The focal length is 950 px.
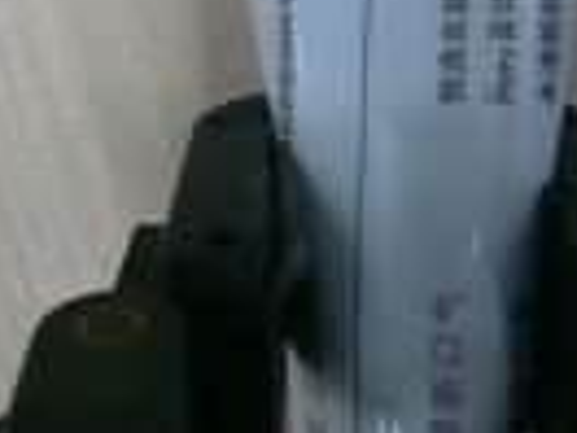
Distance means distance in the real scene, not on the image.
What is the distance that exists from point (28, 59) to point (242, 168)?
0.039 metres

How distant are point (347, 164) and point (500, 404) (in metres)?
0.024

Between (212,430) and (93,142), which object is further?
(93,142)

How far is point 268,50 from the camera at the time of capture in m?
0.081

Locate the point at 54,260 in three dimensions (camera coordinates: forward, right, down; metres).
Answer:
(0.112, -0.027, 0.005)

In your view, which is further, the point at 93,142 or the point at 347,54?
the point at 93,142

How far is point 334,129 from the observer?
0.079m

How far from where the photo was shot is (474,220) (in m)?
0.078

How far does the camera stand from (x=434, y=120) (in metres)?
0.076

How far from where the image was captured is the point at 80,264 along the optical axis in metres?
0.113

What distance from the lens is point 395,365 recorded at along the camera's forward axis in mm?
81

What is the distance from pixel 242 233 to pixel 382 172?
0.013 meters

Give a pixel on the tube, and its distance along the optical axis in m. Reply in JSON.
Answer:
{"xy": [408, 19], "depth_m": 0.075}

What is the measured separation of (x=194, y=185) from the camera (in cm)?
7.9

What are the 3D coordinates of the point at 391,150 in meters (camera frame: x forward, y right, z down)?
(0.077, 0.008, -0.005)

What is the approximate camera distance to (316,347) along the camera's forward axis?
84 millimetres

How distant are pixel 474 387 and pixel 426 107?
0.079 ft
